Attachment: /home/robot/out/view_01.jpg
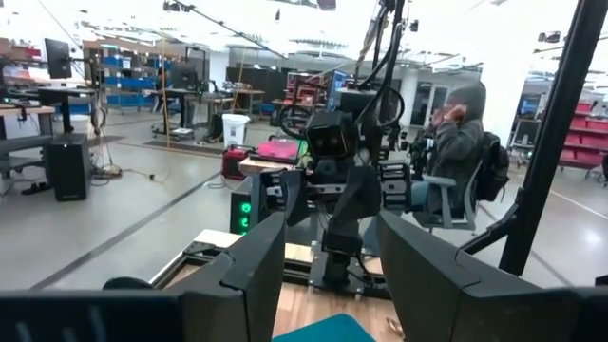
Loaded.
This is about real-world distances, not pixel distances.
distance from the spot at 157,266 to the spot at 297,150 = 130 centimetres
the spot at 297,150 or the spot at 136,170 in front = the spot at 297,150
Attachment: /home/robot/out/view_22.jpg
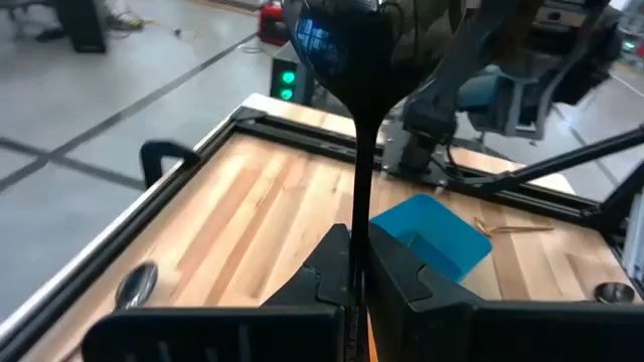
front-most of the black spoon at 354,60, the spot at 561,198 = the black spoon at 354,60
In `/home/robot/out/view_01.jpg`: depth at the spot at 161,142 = 543 centimetres
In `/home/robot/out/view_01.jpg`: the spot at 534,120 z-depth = 504 centimetres
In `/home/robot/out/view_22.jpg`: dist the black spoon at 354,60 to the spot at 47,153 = 232 centimetres
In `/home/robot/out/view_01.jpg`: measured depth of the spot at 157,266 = 217 centimetres
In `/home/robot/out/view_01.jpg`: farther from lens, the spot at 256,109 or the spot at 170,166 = the spot at 256,109
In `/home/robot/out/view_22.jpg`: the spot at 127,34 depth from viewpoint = 330 centimetres
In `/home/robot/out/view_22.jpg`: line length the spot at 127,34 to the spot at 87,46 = 57 centimetres
